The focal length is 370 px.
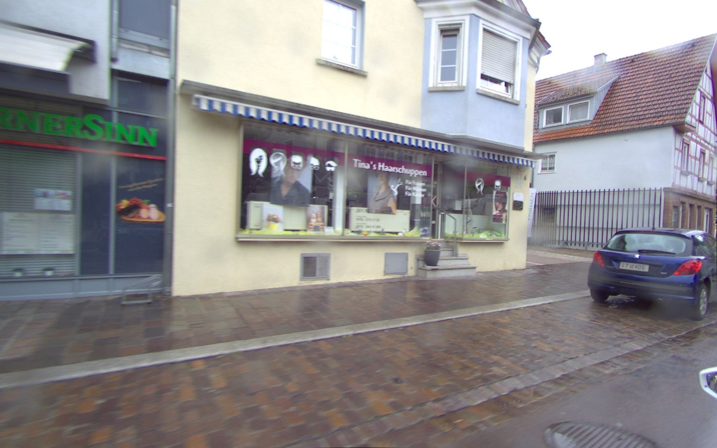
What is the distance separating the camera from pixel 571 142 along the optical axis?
19.5 m

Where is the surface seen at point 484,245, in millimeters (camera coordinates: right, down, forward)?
(3441, 514, 10270)

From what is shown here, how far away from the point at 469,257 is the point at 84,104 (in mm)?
8822

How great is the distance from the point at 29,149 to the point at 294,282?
466cm

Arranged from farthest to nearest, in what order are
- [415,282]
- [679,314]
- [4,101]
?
[415,282] > [679,314] > [4,101]

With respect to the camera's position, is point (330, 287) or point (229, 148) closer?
point (229, 148)

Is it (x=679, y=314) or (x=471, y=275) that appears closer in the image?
(x=679, y=314)

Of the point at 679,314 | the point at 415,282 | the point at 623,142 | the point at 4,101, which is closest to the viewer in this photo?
the point at 4,101

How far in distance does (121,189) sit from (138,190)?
0.76ft

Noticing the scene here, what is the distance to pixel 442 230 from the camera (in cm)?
1015

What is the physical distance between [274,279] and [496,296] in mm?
6598

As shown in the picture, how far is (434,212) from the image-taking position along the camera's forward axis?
1008cm

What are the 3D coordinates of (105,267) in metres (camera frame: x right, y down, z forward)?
(-4.16, 0.64, 5.98)

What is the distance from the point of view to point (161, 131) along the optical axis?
6332 mm

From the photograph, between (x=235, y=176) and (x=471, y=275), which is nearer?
(x=235, y=176)

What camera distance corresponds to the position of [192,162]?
6262 millimetres

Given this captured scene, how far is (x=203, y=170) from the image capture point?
6424 millimetres

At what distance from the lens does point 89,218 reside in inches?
234

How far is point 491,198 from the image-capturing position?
33.3 feet

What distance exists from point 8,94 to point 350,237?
6013 mm

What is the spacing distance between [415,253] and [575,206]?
570 inches

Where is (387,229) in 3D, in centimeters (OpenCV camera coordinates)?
(62, 7, 850)

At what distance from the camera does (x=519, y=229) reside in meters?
11.0
